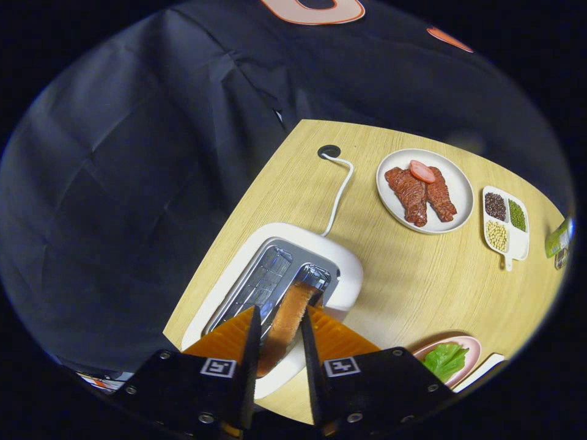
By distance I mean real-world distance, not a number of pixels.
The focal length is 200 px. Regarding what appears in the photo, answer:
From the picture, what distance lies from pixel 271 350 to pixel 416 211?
1.048 ft

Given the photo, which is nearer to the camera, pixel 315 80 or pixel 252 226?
pixel 252 226

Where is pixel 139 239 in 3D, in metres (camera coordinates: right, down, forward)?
(-0.542, 0.074, 0.552)

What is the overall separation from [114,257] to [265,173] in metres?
0.618

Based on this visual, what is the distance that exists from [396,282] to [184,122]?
31.70 inches

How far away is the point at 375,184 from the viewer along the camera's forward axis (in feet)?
1.232

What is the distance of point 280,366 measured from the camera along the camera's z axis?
4.93 inches

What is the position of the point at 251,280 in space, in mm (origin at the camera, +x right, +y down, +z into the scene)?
(-41, 67, 184)

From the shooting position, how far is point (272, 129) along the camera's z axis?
80.0 cm

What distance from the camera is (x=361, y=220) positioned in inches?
13.70

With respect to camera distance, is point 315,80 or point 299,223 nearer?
point 299,223

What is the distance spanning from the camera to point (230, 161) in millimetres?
755

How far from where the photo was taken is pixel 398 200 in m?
0.335

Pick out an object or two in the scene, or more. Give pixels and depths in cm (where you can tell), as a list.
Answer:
- wooden table [417, 288]: 25.9 cm
- leafy greens [444, 360]
- white toaster [347, 272]: 15.5 cm
- pink plate [472, 349]
- white plate [460, 183]

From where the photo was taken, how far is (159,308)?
0.653m

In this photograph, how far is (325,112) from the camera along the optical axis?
2.374ft

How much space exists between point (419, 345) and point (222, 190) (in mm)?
875

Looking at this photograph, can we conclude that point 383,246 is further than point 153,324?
No
